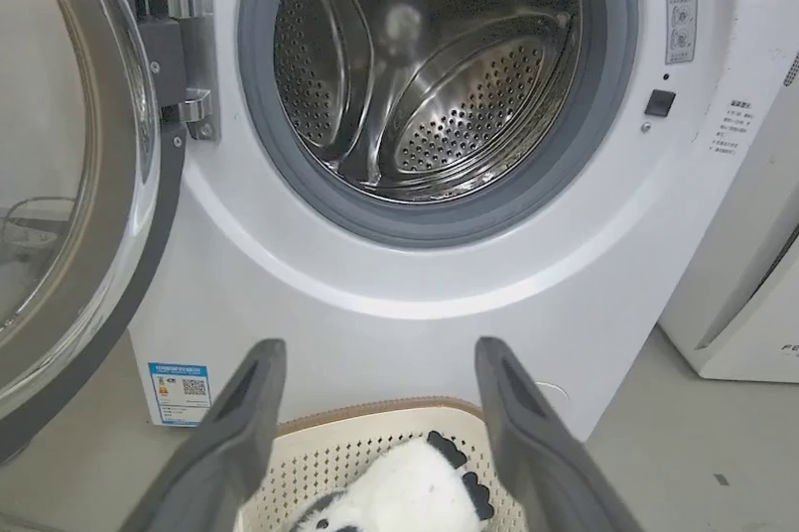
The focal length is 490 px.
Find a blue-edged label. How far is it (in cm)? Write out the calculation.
Location: (180, 379)
Edge pixels: (155, 395), (209, 391)
Apparent size = sqrt((209 - 155)^2 + (395 - 391)^2) = 54 px
True size: about 7.1 cm
Distance = focal length * true size / apparent size = 490 * 7.1 / 54 = 64.4 cm
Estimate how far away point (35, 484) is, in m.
0.59
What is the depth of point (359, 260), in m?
0.53
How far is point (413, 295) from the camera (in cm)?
55.0
